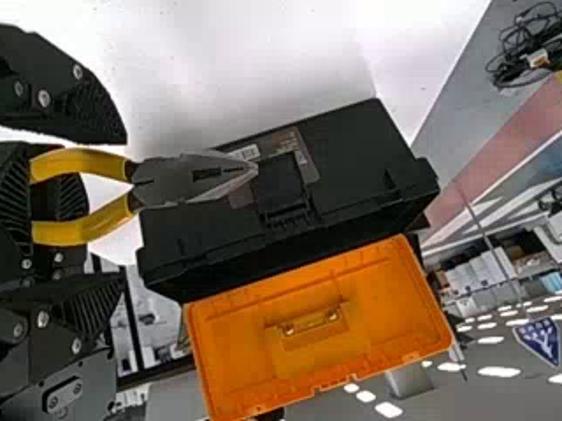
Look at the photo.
In the real scene, pixel [355, 276] and the toolbox @ [357, 144] are separated by 247 millimeters, point to point.
The depth of the toolbox @ [357, 144] is 466 millimeters.
Checking pixel [2, 195] against pixel [355, 276], the farther from the camera turns out to be pixel [355, 276].
In the comparison between pixel [334, 369] and pixel [543, 141], the closer to the camera is pixel [334, 369].
Between pixel [220, 71] and pixel [274, 311], the one that lies farther from the camera is pixel [274, 311].
Along the camera's viewing axis, pixel [253, 235] is 418 millimeters out.
